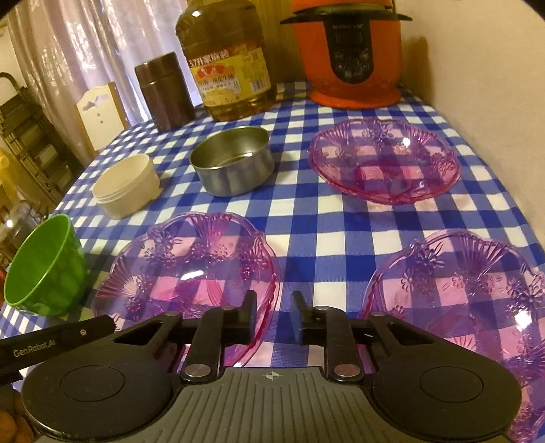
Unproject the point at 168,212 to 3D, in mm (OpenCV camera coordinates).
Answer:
(-143, -32, 333)

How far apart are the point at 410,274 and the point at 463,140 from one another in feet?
0.967

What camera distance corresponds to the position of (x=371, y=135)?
31.0 cm

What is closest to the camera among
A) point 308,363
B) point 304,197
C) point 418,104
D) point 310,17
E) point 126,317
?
point 308,363

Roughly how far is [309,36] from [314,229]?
0.367m

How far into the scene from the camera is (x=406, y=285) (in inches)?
7.38

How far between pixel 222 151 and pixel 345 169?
7.45 inches

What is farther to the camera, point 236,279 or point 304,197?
point 304,197

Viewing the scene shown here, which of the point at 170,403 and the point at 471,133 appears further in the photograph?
the point at 471,133

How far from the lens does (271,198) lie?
30.3cm

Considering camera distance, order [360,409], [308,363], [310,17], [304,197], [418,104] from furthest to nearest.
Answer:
1. [418,104]
2. [310,17]
3. [304,197]
4. [308,363]
5. [360,409]

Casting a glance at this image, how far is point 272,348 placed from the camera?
184 millimetres

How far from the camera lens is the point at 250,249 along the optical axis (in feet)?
0.787

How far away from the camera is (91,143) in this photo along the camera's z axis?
4.240 ft

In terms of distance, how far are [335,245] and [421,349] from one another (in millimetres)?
179

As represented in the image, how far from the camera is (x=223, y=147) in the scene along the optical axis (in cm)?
37.3

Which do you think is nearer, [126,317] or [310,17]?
[126,317]

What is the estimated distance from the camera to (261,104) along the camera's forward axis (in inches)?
19.12

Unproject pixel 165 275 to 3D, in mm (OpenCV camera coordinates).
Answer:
(-114, 42, 255)

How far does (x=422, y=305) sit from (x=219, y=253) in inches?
7.65

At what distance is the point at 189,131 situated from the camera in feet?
1.713

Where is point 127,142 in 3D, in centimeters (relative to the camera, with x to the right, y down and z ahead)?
(-40.1, -26.0, 59.4)

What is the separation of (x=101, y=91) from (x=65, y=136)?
96.6 centimetres
